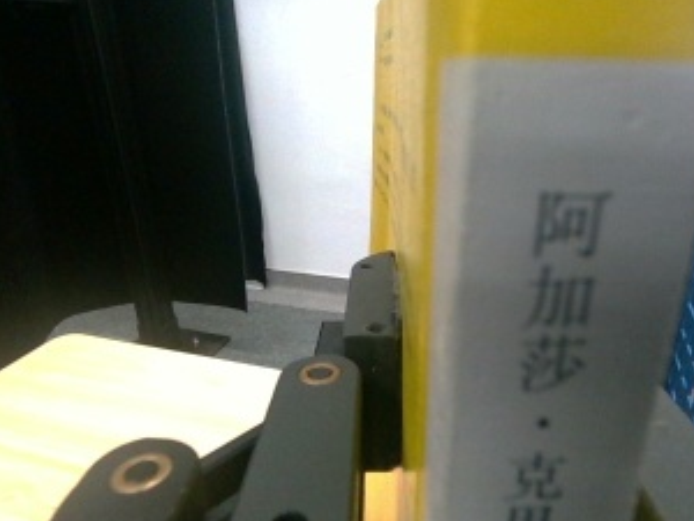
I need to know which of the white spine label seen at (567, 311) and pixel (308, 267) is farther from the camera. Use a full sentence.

Of the pair the white spine label seen at (567, 311) and pixel (308, 267), the one farther out is pixel (308, 267).

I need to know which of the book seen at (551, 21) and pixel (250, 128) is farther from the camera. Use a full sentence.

Of the pair the book seen at (551, 21) and pixel (250, 128), the one farther out is pixel (250, 128).

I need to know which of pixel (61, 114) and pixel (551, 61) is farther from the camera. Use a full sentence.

Of the pair pixel (61, 114) and pixel (551, 61), the one farther out is pixel (61, 114).

